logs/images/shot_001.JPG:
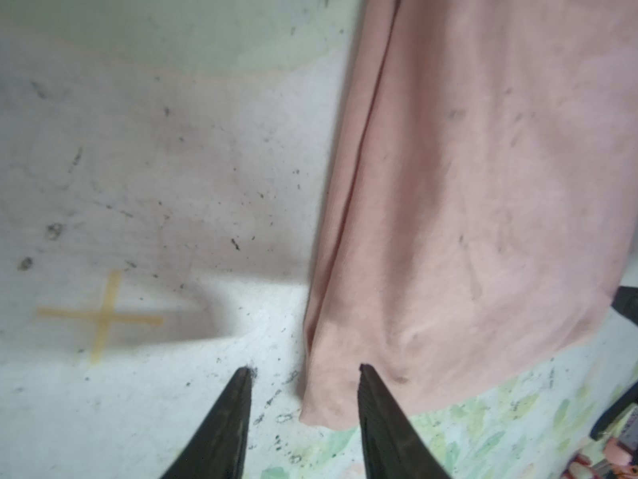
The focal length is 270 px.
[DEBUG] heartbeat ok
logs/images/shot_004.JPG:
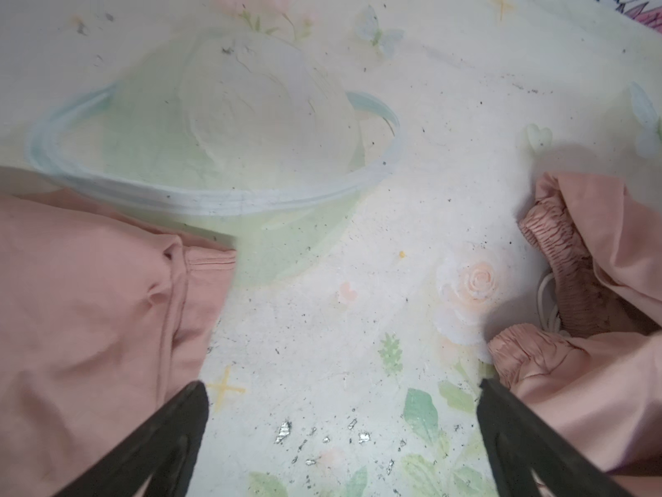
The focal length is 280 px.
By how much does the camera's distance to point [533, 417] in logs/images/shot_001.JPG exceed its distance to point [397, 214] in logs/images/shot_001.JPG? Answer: 18.5 cm.
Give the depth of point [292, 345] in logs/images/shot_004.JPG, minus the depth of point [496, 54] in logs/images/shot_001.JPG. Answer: 13.8 cm.
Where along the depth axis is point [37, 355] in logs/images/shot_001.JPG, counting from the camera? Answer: 8.0 cm.
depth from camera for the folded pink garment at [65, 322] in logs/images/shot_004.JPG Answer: 18.1 cm.
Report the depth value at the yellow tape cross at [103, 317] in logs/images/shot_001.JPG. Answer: 8.5 cm.
